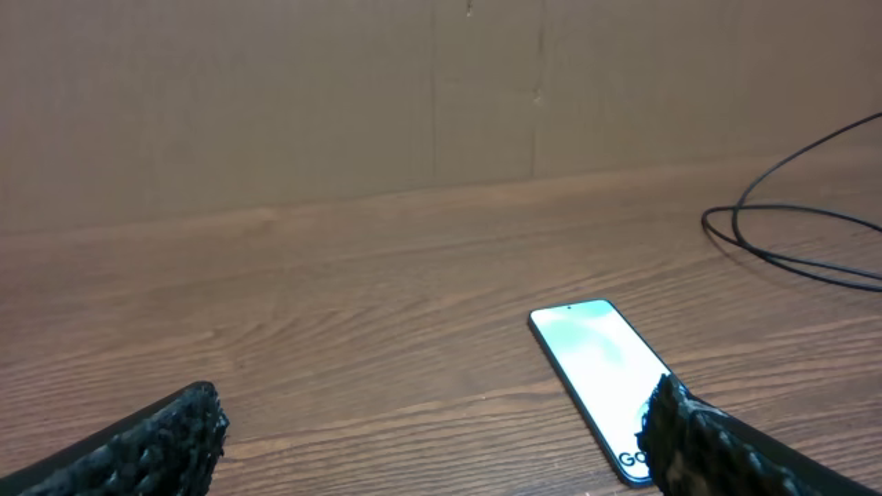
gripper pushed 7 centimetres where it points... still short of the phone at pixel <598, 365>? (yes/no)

yes

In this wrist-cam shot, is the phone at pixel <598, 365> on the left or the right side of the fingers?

That's right.

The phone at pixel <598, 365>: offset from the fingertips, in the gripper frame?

You'd move 11.3 centimetres to the right, 14.4 centimetres down and 18.1 centimetres forward.

